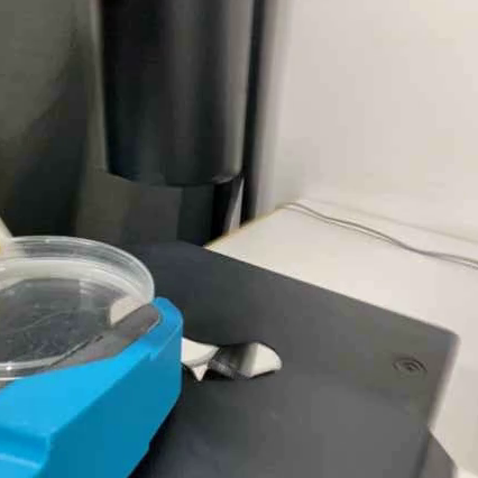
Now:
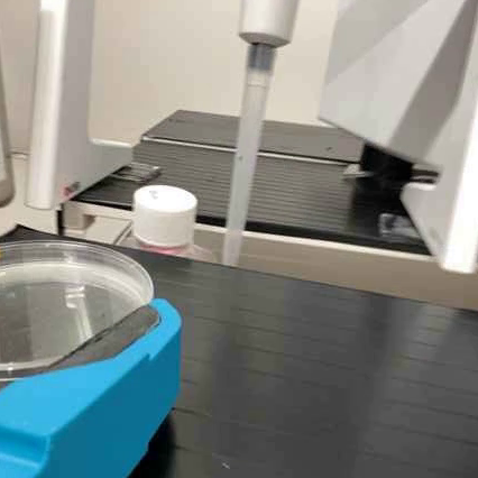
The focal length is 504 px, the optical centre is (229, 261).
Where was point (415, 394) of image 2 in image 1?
out of view
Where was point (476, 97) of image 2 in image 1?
out of view
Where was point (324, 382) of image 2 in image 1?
out of view
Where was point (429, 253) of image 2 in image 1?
out of view
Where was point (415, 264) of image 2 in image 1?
out of view
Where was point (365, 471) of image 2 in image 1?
out of view
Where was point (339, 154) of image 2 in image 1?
out of view
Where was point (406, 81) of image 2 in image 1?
out of view
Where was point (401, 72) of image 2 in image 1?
out of view
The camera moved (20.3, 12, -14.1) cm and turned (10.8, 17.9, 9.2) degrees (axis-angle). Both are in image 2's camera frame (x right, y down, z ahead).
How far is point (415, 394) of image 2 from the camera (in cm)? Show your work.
Match in image 1: out of view, so can't triangulate
Estimated depth ~ 21.0 cm
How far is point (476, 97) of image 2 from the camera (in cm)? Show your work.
Match in image 1: out of view, so can't triangulate
Estimated depth ~ 30.7 cm
